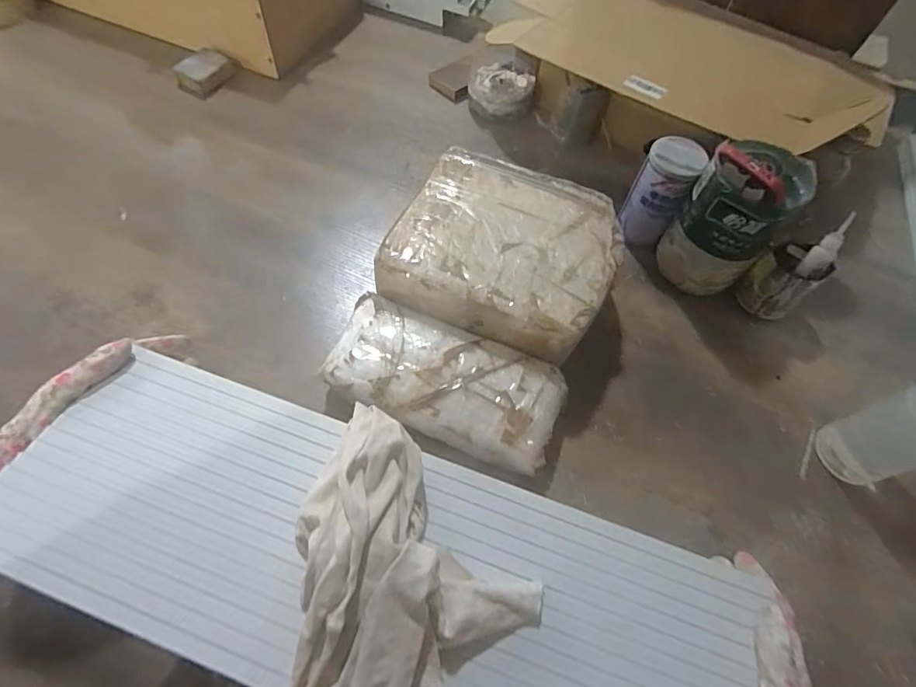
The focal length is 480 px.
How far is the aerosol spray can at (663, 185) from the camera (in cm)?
58.3
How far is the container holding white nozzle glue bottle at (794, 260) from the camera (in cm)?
54.7
